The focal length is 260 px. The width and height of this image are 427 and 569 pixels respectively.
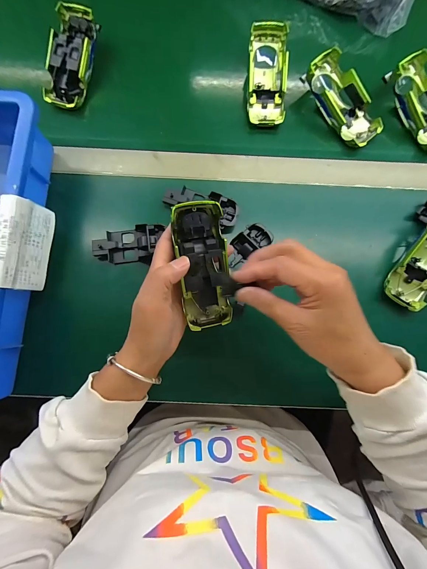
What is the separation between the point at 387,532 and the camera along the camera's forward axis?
212 mm

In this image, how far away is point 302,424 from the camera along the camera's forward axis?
1.294 ft

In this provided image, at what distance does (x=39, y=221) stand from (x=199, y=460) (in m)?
0.33

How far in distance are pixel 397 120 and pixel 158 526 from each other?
0.58m

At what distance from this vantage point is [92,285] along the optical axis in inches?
15.56

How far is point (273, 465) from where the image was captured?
28.2 cm

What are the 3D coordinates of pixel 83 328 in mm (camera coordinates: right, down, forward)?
(-192, 66, 390)

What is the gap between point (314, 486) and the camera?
0.787ft

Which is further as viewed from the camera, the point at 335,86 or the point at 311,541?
the point at 335,86

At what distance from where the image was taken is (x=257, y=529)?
0.19 meters

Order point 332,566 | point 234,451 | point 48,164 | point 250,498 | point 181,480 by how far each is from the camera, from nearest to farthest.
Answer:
point 332,566, point 250,498, point 181,480, point 234,451, point 48,164

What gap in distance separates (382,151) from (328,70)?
15.0 centimetres

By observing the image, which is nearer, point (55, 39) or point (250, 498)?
point (250, 498)

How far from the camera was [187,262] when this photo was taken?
245mm

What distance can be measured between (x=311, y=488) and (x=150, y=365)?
18.3cm

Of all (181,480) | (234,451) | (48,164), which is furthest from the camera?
(48,164)

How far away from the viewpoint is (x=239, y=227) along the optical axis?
1.239 feet

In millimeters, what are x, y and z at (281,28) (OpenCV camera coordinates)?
(97, -364, 375)

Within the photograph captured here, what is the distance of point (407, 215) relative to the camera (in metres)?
0.38

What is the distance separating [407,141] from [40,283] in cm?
56.2

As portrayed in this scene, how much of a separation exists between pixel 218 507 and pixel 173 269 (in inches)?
7.66

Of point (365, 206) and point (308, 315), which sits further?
point (365, 206)

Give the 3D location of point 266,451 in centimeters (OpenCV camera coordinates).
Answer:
(6.0, 18.9, 29.6)
